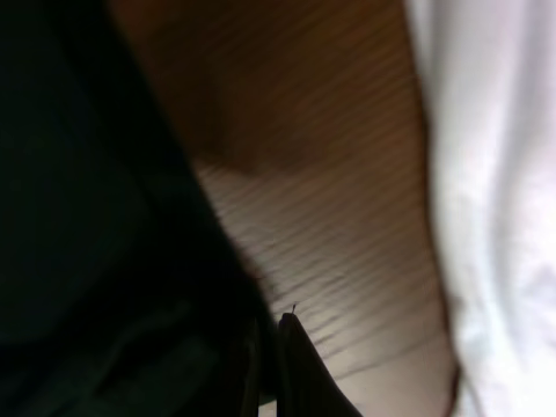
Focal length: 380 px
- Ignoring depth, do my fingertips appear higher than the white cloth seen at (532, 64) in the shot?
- no
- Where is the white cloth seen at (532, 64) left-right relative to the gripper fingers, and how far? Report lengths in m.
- right by 0.089 metres
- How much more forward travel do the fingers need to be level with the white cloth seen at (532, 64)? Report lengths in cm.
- about 6.4 centimetres
